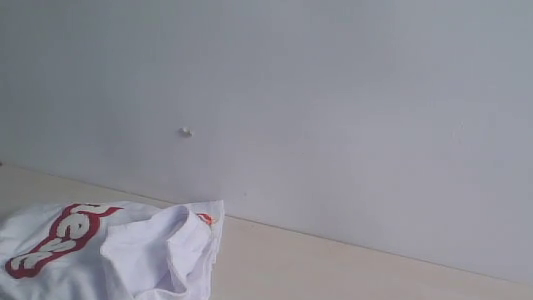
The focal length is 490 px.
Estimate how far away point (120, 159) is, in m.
0.774
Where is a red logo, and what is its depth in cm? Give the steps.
Location: (76, 225)
Edge pixels: (18, 278), (99, 205)
Apparent size = √((99 − 18)² + (278 − 205)²) = 109 px
True size ≈ 12.4 cm
Distance = focal length × true size / apparent size = 490 × 12.4 / 109 = 55.7 cm
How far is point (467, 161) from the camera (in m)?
0.553
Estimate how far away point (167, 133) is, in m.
0.705
